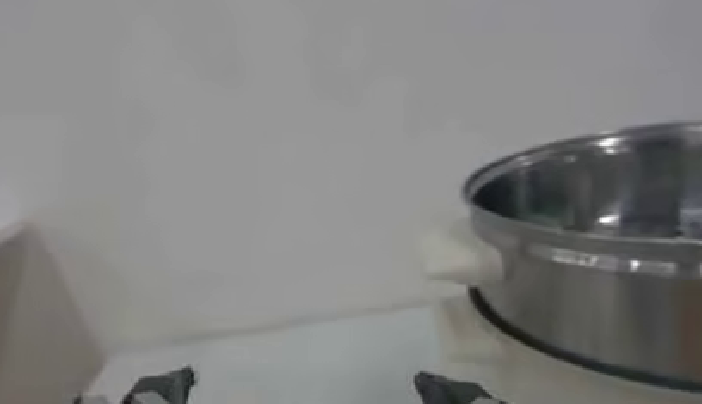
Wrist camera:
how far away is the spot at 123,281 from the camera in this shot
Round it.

72cm.

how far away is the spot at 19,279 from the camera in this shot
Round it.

71cm.

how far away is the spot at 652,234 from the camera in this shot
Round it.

49cm.

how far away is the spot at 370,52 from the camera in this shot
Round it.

69cm.

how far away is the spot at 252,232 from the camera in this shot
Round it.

72cm.

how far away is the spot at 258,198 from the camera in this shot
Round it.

71cm.

